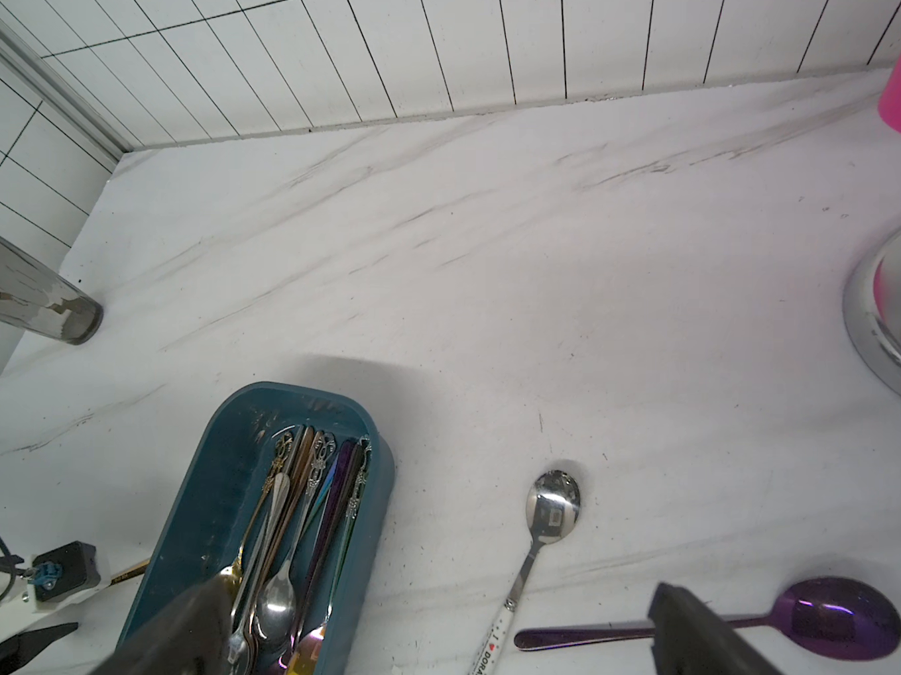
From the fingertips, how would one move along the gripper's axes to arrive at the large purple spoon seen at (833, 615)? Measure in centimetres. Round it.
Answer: right: 21cm; down: 14cm; forward: 10cm
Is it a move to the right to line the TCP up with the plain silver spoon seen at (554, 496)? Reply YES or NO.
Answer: YES
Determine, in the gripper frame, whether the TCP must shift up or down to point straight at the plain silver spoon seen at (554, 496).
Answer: down
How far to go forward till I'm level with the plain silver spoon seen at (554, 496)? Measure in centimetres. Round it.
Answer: about 17cm
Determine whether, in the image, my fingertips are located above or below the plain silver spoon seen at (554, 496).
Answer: below
